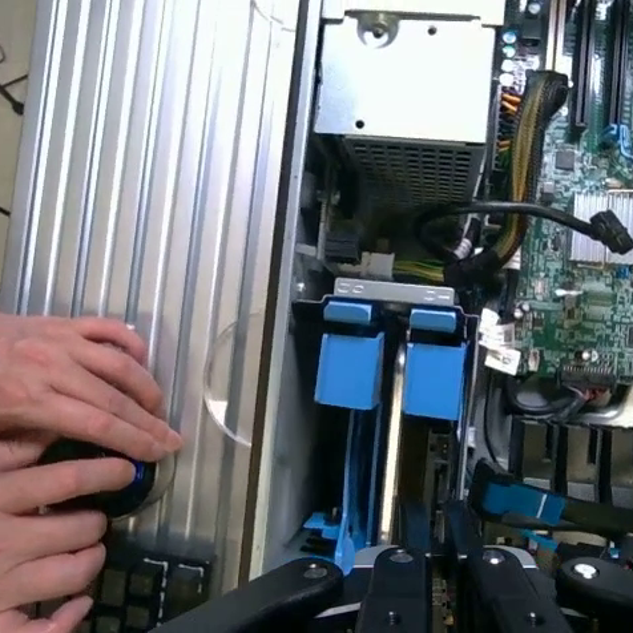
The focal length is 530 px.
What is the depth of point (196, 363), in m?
0.368
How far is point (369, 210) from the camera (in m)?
0.266
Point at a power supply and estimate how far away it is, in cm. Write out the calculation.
Location: (404, 93)
Edge pixels: (317, 93), (488, 106)
Span in pixels = sqrt((488 - 317)^2 + (106 - 93)^2) = 171 px
Actual span: about 6.3 cm
Distance from the camera = focal length * actual span / span in pixels = 530 * 6.3 / 171 = 19.5 cm
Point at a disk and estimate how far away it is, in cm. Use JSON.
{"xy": [434, 379], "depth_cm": 19.3}
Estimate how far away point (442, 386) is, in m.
0.193
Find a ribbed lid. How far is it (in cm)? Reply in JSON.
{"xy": [170, 194], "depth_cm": 37.9}
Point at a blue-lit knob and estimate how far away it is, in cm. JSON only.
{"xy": [132, 492], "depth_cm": 33.1}
